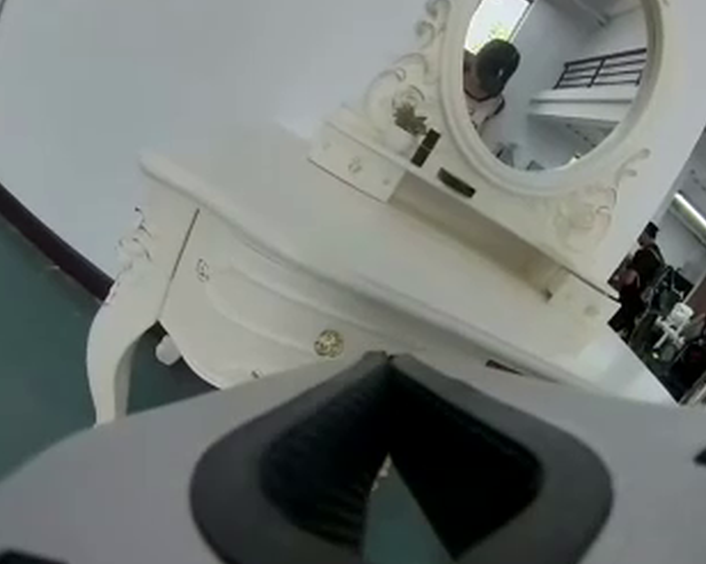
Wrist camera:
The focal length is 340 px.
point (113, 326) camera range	465 mm
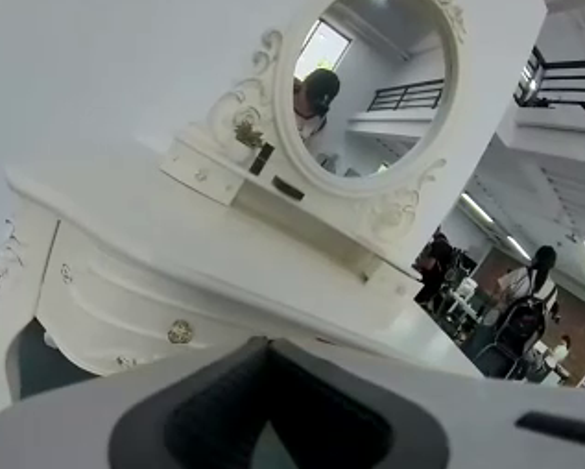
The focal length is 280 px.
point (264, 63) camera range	587 mm
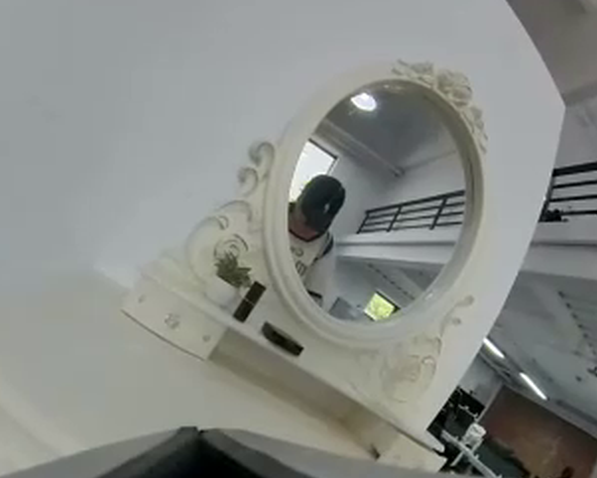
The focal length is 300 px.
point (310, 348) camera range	622 mm
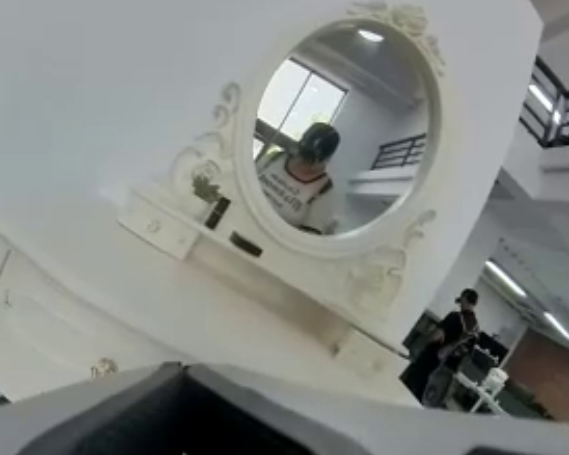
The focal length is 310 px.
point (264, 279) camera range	714 mm
